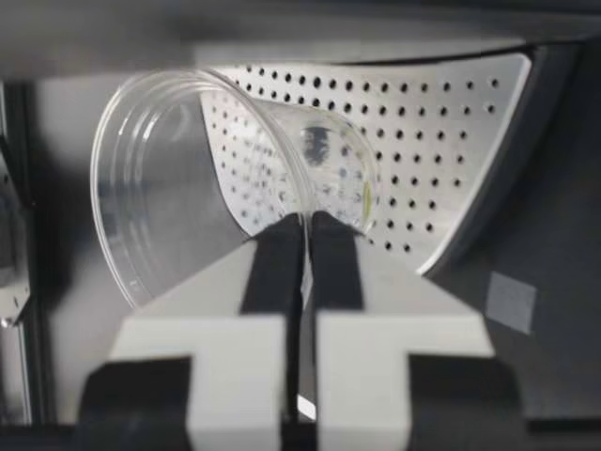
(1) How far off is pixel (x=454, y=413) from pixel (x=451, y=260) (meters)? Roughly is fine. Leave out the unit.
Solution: 0.19
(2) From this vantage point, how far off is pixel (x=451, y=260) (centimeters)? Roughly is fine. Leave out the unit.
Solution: 24
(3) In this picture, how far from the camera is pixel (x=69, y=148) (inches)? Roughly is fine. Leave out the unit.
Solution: 20
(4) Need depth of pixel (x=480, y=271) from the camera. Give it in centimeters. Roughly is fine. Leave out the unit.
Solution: 25
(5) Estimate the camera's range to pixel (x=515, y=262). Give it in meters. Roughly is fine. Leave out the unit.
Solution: 0.24
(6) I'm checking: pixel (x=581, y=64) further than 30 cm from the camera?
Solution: no
